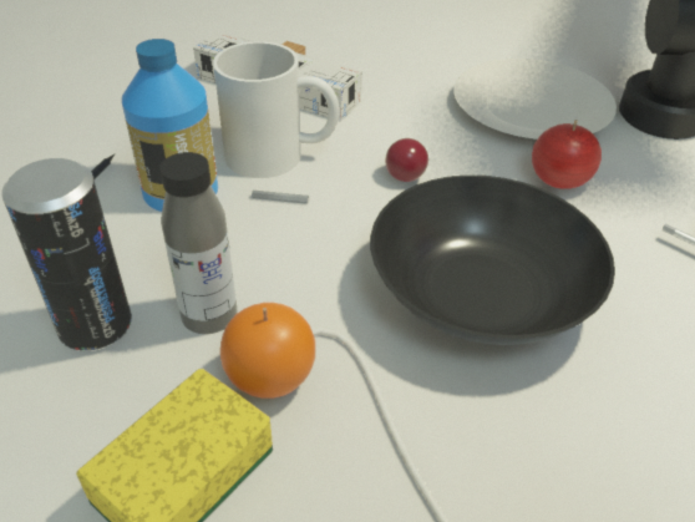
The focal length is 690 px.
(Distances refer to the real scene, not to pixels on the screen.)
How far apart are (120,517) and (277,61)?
1.375 feet

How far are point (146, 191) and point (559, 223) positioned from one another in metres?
0.346

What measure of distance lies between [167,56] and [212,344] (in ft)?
0.729

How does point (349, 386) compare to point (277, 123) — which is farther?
point (277, 123)

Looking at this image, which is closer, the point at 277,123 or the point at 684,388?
the point at 684,388

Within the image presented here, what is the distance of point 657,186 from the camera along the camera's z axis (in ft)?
2.111

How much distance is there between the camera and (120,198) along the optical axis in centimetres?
61.5

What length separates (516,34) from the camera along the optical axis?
86.9 centimetres

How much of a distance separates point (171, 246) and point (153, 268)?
11.1 cm

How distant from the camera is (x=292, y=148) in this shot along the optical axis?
0.637m

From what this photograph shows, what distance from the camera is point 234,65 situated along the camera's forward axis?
62.9 centimetres

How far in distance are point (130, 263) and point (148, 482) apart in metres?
0.223

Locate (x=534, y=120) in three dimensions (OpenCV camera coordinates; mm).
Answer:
(193, -145, 715)

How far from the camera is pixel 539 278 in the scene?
21.41 inches

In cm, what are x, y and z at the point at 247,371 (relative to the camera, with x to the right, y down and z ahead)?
(-6.2, 6.8, 42.8)

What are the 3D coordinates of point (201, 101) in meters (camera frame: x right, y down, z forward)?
(-0.118, -0.128, 0.553)

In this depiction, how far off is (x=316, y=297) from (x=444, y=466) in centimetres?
16.5

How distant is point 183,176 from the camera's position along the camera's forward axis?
417mm

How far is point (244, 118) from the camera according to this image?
59.8 centimetres

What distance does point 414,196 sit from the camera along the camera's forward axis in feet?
1.829
